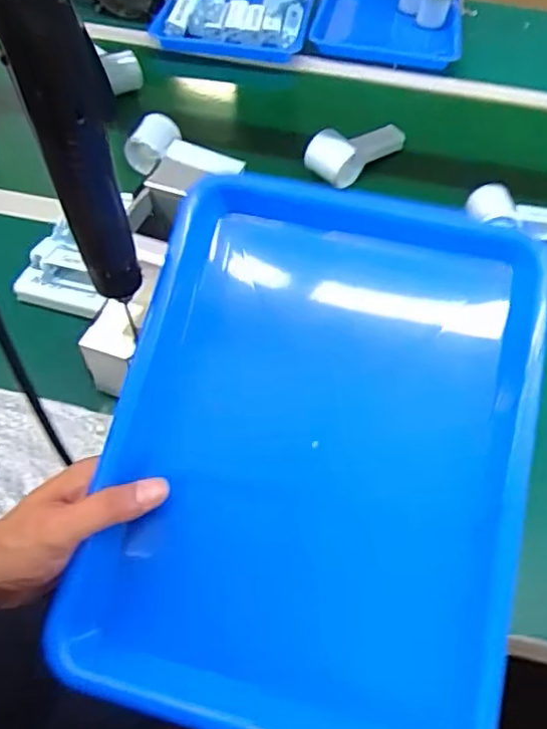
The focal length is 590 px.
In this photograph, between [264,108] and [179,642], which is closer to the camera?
[179,642]

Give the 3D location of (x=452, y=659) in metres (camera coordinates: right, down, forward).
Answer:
(0.103, 0.169, 0.341)

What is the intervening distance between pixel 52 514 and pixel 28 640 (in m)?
0.295

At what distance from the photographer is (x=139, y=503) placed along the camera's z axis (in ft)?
1.195

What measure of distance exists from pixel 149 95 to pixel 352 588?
0.869 m

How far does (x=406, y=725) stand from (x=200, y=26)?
3.393 feet

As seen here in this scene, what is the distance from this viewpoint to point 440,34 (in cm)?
109.1

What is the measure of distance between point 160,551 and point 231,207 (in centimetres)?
23.9

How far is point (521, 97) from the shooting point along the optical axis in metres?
0.938

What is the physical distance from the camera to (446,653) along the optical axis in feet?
1.129

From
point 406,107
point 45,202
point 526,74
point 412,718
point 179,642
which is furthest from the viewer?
point 526,74

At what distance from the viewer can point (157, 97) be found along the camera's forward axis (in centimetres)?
96.8

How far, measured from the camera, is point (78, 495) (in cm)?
36.5

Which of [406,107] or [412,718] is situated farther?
[406,107]

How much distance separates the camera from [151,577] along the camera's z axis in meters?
0.382

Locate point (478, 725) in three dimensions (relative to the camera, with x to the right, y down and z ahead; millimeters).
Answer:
(110, 193, 319)

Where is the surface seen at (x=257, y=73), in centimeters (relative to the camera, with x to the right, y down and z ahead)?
(-2.7, -48.9, 97.7)

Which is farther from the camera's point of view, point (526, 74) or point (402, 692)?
point (526, 74)

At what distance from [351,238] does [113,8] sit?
2.952ft

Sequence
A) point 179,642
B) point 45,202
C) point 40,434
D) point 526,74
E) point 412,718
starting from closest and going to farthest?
point 412,718, point 179,642, point 40,434, point 45,202, point 526,74

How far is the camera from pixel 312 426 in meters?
0.409

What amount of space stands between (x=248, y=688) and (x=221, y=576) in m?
0.065

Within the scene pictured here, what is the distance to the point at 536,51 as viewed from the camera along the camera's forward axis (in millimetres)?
1150
